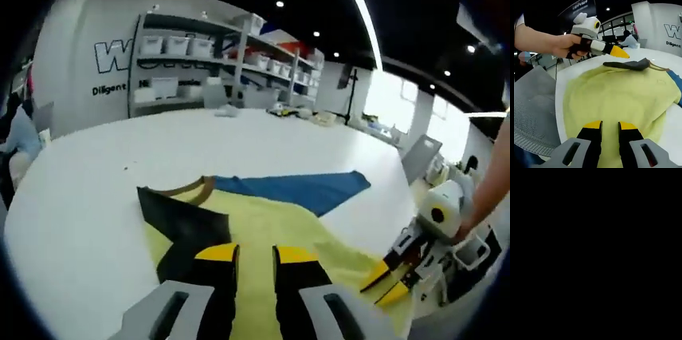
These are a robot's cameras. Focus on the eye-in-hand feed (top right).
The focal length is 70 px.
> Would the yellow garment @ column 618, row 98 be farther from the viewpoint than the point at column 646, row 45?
No.
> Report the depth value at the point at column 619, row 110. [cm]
13.9cm.
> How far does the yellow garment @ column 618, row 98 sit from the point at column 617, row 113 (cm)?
4.6cm.
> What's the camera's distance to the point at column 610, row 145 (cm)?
8.2cm.
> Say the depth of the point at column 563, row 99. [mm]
217mm.
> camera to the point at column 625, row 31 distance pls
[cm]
170.9cm.
